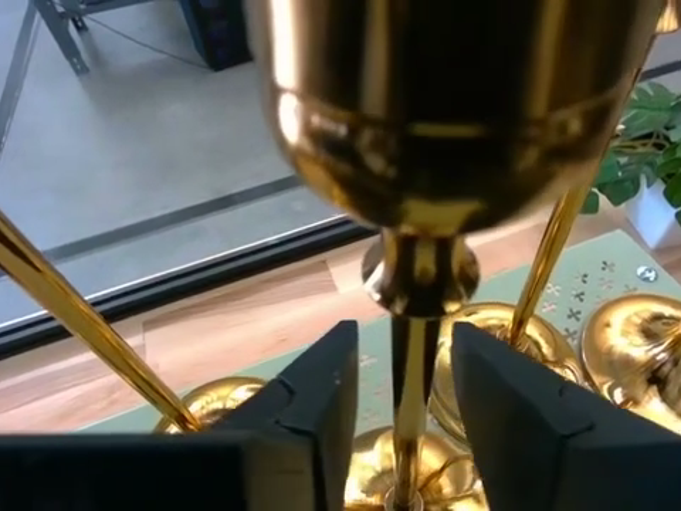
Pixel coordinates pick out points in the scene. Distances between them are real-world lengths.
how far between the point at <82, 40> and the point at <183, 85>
97.3 cm.
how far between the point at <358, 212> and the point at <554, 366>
14.3 cm.
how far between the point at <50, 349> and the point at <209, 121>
202.3 cm.
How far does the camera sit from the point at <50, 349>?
41.0 cm.
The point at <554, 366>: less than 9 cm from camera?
No.
